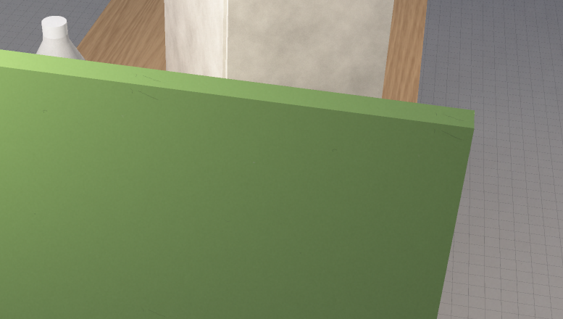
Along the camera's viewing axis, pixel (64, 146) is 61.6 centimetres out.
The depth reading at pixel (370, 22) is 106.5 centimetres.
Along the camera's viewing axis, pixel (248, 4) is 101.0 centimetres out.
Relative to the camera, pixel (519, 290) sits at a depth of 217.6 centimetres.
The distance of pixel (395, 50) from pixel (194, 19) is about 69.3 centimetres.
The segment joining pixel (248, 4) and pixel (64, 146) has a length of 43.6 centimetres.
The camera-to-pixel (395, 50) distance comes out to 179.1 centimetres.
